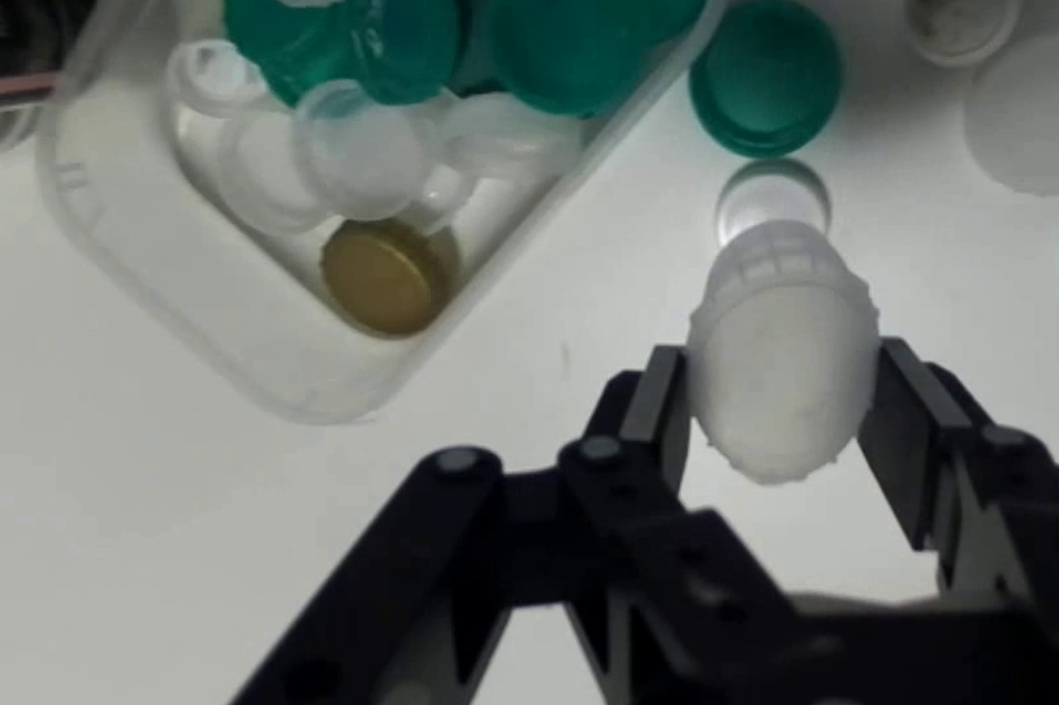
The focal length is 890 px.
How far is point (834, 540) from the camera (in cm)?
28.2
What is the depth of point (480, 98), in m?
0.23
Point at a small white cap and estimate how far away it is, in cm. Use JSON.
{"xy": [510, 143], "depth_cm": 24.3}
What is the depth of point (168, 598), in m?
0.36
